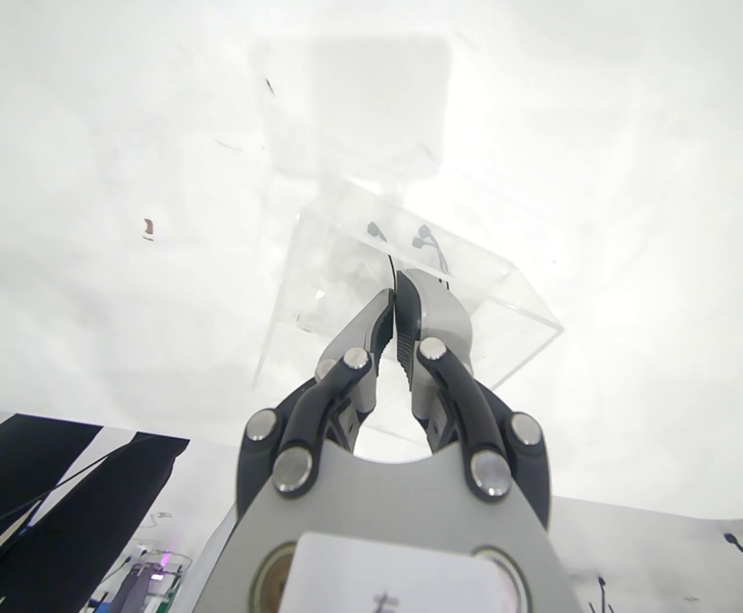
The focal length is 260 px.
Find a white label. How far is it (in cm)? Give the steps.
Location: (336, 573)
Edge pixels: (289, 572), (502, 572)
Apparent size = 502 - 289 = 213 px
Real size: about 3.7 cm
Depth = focal length * real size / apparent size = 260 * 3.7 / 213 = 4.5 cm
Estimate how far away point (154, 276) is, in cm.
14.0
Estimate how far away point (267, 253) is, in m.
0.129
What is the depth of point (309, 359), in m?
0.170
